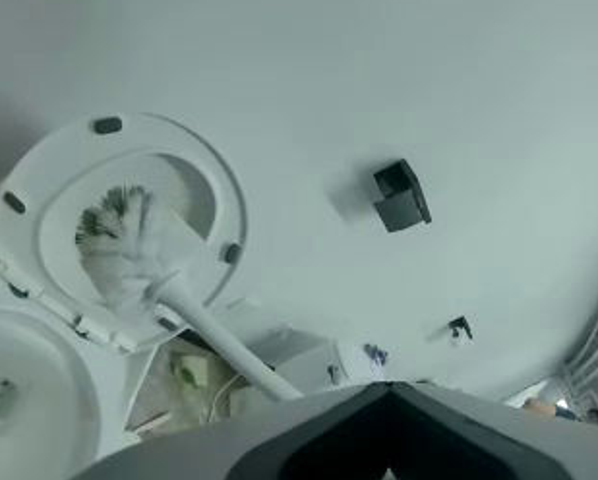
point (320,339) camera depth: 135.6 centimeters
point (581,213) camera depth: 95.3 centimeters
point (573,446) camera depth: 4.4 centimeters
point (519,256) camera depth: 110.8 centimeters
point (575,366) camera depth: 269.2 centimeters
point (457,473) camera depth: 6.0 centimeters
